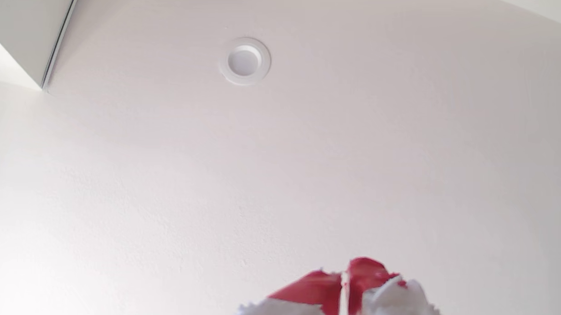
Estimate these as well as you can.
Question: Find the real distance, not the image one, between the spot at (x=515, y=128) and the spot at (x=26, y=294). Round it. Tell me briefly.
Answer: About 2.0 m apart.

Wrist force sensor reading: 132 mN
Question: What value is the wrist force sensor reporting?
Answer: 132 mN

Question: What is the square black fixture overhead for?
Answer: The fixture overhead is round and white, not square and black; it looks like a light.

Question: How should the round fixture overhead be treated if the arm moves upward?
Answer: Keep the arm clear of it, since it could be damaged by a knock.

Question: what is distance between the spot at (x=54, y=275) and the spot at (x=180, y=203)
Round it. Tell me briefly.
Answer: I get 0.6 m.

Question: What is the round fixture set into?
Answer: The round fixture is set into the ceiling.

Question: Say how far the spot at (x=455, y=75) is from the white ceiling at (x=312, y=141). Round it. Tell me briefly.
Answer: approx 0.6 m

